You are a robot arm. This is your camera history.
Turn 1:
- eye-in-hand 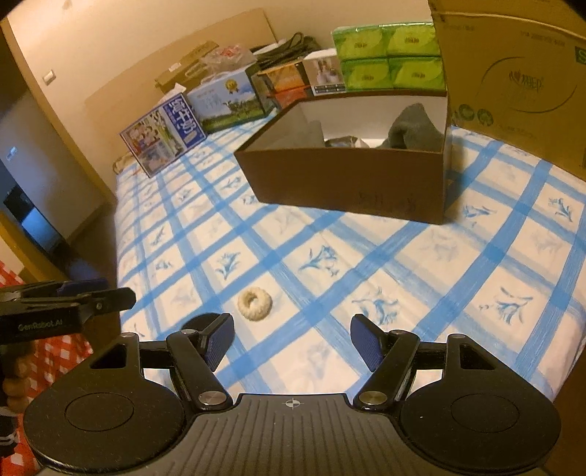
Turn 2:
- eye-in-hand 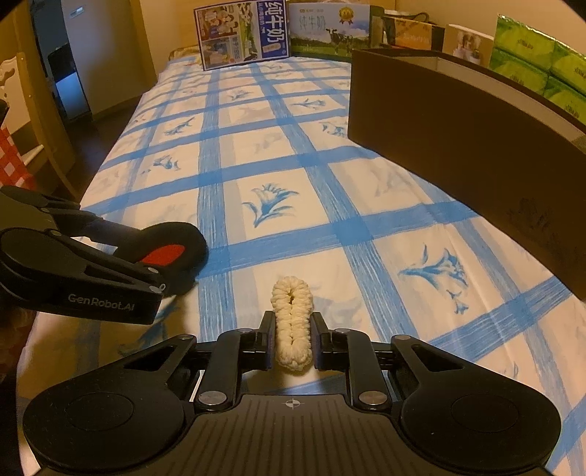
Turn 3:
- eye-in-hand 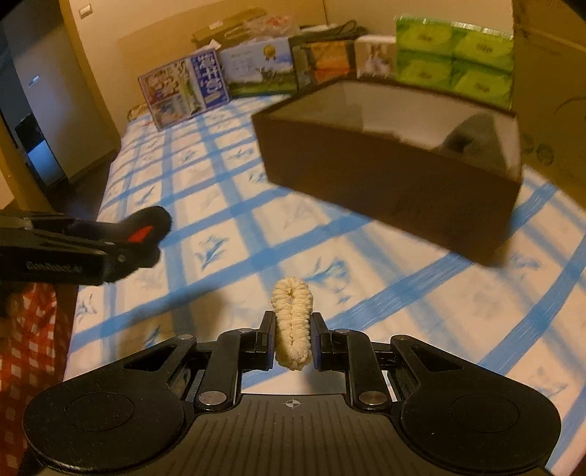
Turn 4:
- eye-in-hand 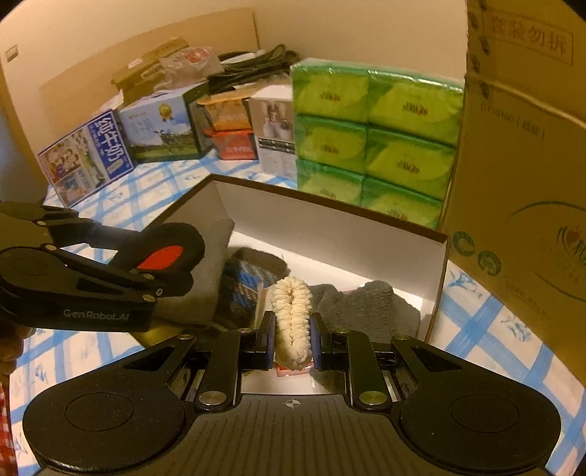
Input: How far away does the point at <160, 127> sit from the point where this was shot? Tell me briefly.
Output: Approximately 65.8 centimetres.
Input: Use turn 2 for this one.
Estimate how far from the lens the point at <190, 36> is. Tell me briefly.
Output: 107.9 centimetres.
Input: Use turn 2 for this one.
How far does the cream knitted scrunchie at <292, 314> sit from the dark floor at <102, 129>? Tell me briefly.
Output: Roughly 283.6 centimetres in a straight line.
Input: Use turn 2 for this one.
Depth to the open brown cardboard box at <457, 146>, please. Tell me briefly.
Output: Maybe 20.9 centimetres.
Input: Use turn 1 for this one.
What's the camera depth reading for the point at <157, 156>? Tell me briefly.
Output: Looks like 89.7 centimetres.
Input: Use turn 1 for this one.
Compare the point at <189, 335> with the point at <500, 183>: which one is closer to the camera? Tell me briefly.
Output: Closer: the point at <189, 335>
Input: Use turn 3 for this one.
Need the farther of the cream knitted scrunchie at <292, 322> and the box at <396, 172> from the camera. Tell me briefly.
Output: The box, by depth.
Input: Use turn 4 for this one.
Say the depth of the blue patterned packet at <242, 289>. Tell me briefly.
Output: The blue patterned packet at <242, 289> sits about 35.5 centimetres away.
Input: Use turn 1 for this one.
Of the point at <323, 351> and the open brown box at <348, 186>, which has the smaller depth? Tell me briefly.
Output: That's the point at <323, 351>.
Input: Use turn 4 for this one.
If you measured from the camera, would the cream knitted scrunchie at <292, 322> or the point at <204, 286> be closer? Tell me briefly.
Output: The nearer one is the cream knitted scrunchie at <292, 322>.
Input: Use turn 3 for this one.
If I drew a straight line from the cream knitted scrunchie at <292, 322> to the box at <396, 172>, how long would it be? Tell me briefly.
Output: The distance is about 20.1 centimetres.
